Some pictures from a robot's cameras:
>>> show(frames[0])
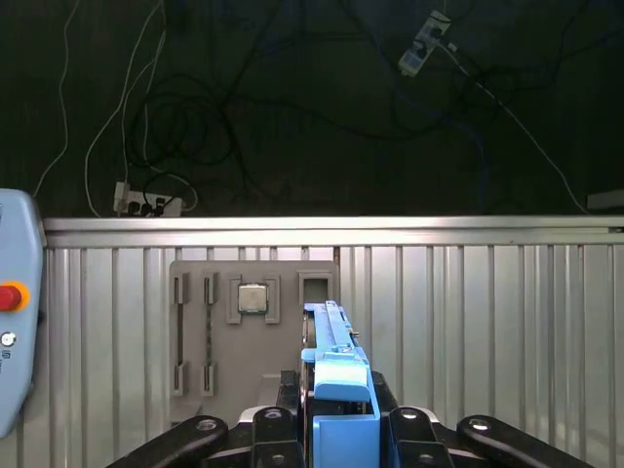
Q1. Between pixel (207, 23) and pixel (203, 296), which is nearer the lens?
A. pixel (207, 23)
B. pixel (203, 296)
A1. B

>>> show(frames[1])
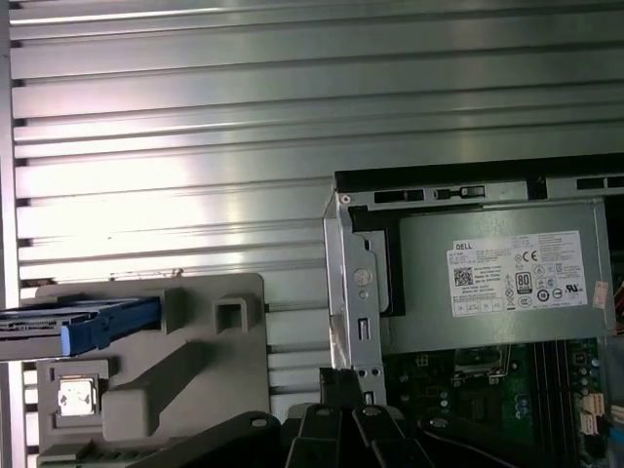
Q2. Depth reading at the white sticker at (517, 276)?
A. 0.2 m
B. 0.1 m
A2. A

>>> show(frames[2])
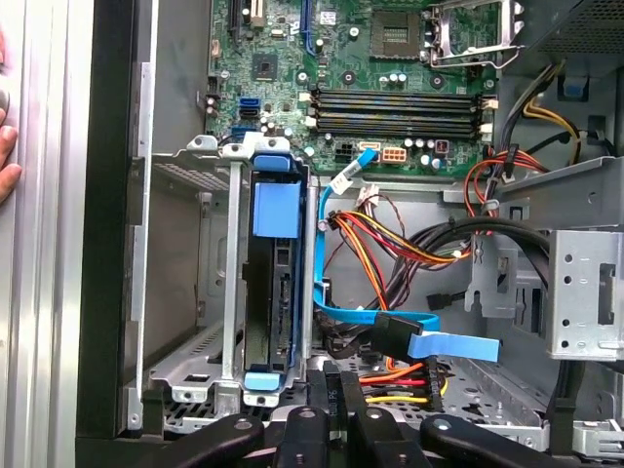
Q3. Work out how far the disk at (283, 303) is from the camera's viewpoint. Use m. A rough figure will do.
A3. 0.2 m

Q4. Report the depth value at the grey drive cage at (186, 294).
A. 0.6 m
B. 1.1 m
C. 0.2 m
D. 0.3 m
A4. D

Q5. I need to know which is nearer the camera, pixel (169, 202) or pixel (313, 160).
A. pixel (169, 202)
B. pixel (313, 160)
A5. A

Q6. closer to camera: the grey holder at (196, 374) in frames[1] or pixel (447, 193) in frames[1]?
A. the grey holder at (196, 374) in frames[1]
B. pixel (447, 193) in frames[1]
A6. B

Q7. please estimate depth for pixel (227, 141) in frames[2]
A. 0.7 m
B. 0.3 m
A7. B

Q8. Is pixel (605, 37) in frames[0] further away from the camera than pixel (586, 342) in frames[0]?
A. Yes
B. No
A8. A

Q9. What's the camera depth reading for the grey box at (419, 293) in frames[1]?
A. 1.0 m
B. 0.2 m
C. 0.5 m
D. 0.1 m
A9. B

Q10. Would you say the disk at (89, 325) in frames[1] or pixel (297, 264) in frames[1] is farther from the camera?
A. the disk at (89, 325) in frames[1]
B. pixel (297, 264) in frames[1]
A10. B

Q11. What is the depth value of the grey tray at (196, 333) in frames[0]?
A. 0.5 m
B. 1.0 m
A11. A

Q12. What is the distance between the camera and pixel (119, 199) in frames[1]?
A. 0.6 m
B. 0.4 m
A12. B

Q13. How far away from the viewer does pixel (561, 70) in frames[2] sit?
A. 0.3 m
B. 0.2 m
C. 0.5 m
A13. A

